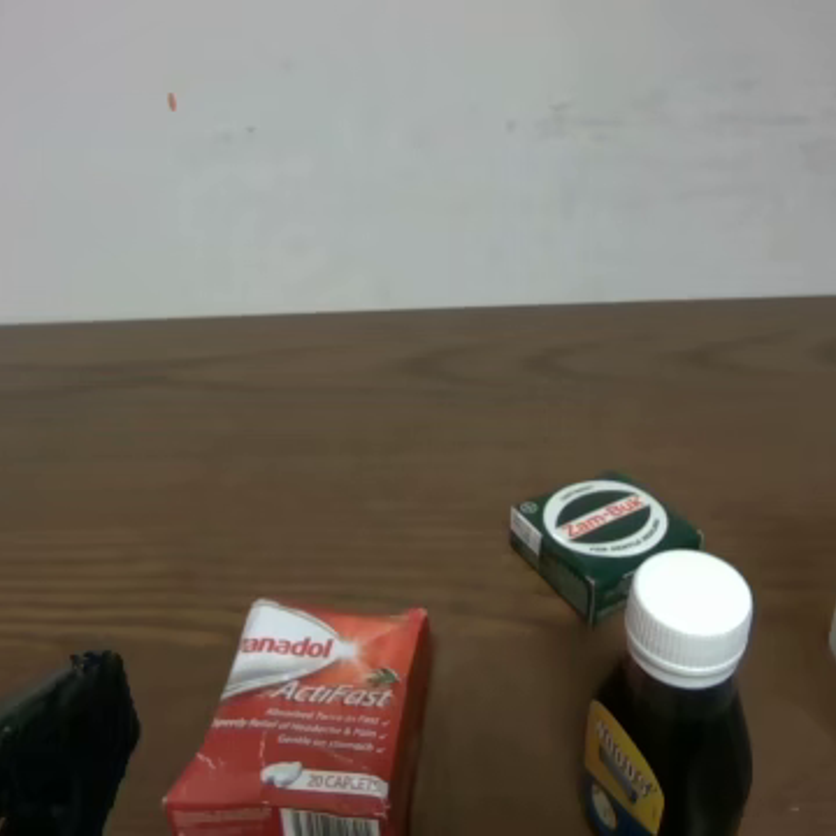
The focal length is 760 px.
Does a rightward nudge carry the small green box seen at (x=595, y=525) toward the centre or away from the centre of the image?
A) toward the centre B) away from the centre
Answer: B
In photo terms, if a rope tied to the small green box seen at (x=595, y=525) is pulled leftwards, does the small green box seen at (x=595, y=525) move toward the centre or away from the centre?
A) away from the centre B) toward the centre
Answer: B
